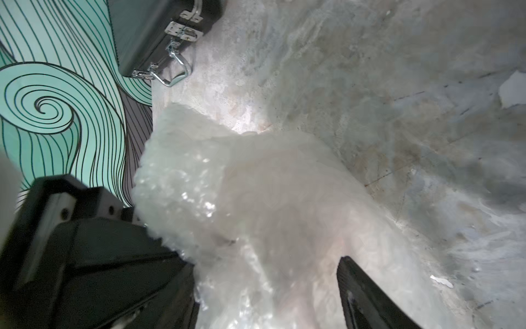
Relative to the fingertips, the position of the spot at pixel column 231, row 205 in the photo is higher.
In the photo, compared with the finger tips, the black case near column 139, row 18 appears higher.
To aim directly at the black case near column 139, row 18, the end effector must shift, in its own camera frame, up.
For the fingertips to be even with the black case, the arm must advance 10 inches.
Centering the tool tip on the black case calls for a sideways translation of 7 inches left.
